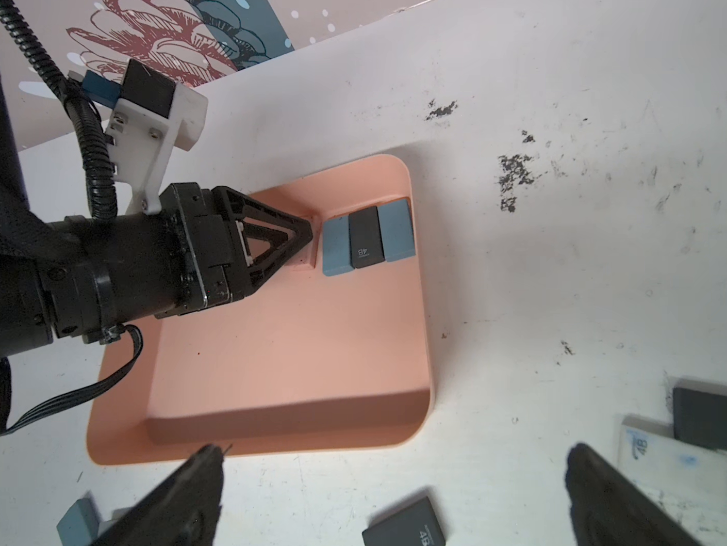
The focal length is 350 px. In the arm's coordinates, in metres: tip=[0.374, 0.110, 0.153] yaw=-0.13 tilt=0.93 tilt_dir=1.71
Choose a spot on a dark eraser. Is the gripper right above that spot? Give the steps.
Dark eraser: at (403, 534)
Spot straight below the gripper: (471, 447)
Error right in the picture ≈ -0.042 m
Error up in the picture ≈ -0.044 m
Picture right, in the arm's axes = (cos(yaw), sin(yaw)) = (cos(-0.13), sin(-0.13)) = (0.992, -0.130)
Picture up, in the arm's axes = (-sin(yaw), cos(yaw)) = (0.130, 0.992)
Move = error right × picture right + error up × picture up = -0.042 × (0.992, -0.130) + (-0.044) × (0.130, 0.992) = (-0.047, -0.038) m
Goal = tip + move = (0.374, 0.110) + (-0.047, -0.038) = (0.327, 0.072) m
Distance to move = √((-0.047)² + (-0.038)²) = 0.060 m
Lined up (within 0.02 m)? 0.060 ≥ 0.02, so no
